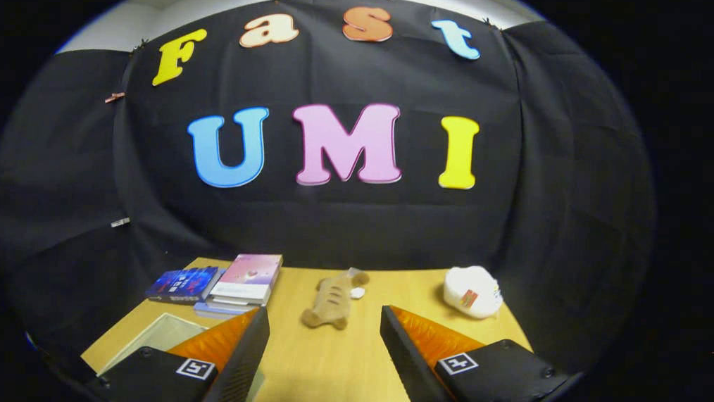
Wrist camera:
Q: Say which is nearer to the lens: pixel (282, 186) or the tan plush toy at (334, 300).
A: the tan plush toy at (334, 300)
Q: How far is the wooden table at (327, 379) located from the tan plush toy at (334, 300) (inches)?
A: approx. 9.4 inches
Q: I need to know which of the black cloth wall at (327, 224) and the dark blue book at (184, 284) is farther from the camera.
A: the black cloth wall
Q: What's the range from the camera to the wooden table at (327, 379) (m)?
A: approx. 0.321 meters
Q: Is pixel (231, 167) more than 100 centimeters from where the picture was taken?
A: no
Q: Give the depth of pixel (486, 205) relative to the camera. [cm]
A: approx. 85.7 centimeters
